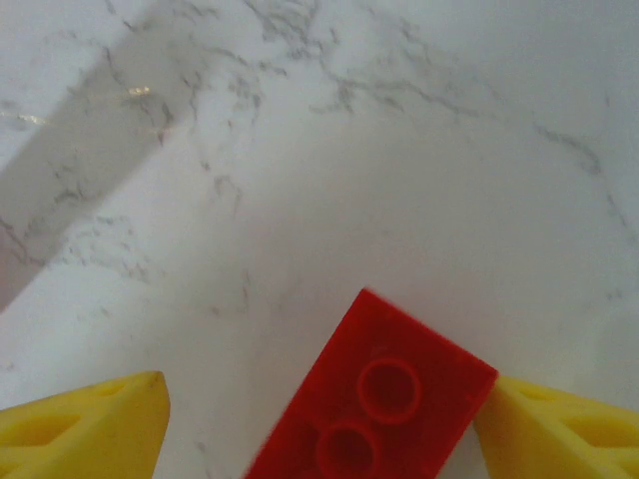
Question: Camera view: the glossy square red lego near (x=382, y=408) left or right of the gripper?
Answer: Easy: right.

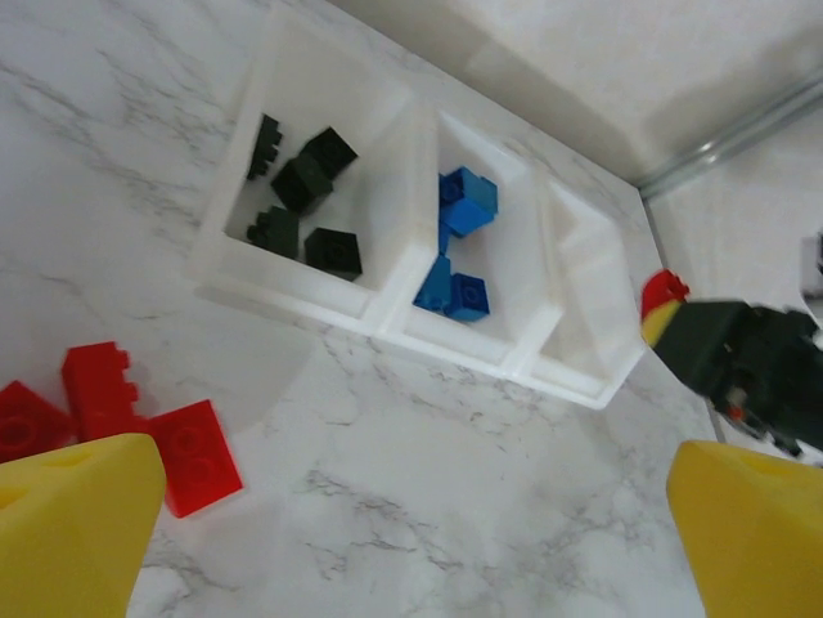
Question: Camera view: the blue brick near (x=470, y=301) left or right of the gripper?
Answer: Easy: right.

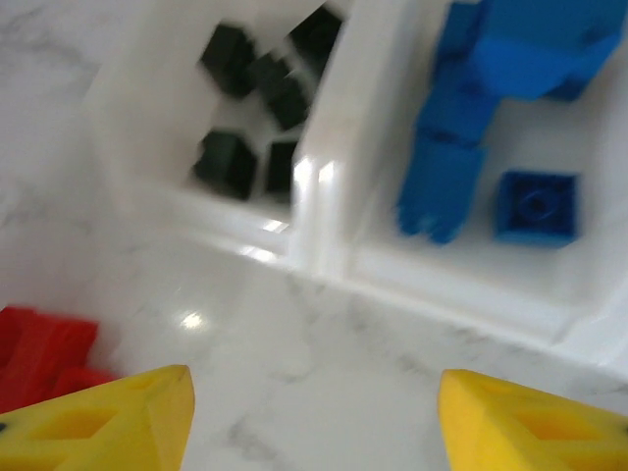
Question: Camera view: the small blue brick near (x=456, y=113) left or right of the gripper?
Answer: Easy: right.

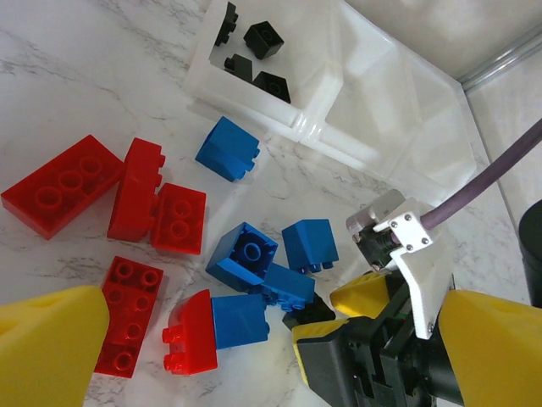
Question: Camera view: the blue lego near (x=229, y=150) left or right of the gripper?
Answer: Easy: left.

